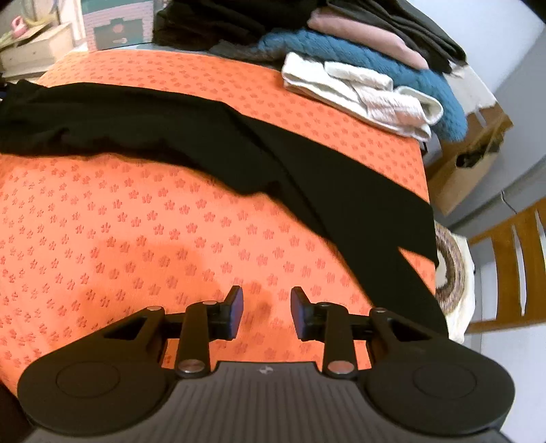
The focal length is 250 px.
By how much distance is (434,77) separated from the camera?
0.293 metres

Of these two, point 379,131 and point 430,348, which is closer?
point 430,348

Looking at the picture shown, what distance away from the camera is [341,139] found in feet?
1.050

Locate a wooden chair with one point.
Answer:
(511,255)

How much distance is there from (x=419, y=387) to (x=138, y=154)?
30.4 cm

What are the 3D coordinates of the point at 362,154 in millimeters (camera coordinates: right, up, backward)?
(133, 108, -319)

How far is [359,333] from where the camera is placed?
0.085 metres

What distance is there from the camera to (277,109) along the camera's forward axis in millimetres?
318

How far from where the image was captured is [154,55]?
0.323m

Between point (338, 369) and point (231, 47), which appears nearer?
point (338, 369)

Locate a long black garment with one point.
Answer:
(238, 142)

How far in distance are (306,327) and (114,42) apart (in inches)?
21.90

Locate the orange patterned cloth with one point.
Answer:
(118, 221)

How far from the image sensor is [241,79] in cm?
32.9

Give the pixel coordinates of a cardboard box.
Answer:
(470, 164)

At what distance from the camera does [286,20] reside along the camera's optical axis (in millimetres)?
273

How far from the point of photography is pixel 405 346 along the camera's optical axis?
0.060m

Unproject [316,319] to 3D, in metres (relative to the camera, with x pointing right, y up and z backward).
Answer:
(0.020, -0.034, -0.095)

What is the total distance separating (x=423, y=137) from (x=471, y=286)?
0.731 m

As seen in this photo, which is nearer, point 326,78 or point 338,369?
point 338,369

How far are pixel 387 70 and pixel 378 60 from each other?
20mm
